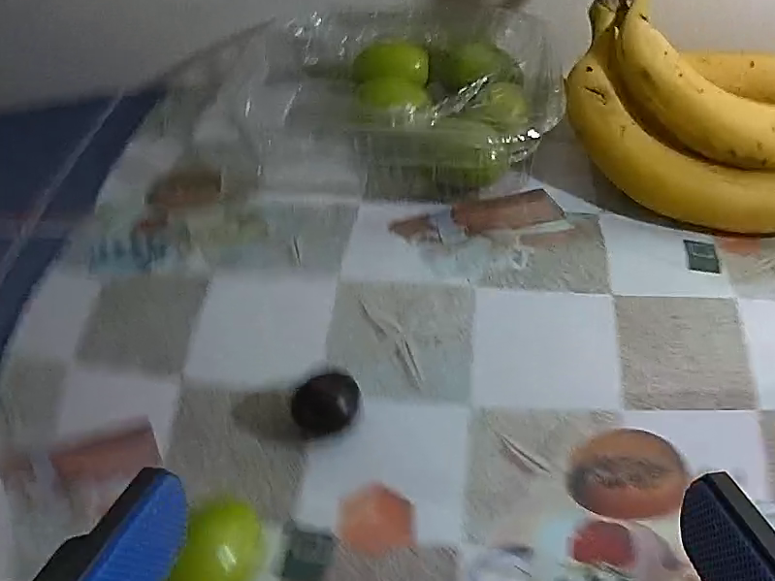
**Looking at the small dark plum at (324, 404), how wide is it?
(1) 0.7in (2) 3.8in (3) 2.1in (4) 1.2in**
4

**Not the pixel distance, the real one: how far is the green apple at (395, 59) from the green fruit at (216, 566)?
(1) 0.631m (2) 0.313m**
2

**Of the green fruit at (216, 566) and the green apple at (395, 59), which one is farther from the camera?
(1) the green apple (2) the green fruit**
1

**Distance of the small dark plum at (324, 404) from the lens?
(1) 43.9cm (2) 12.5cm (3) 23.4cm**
3

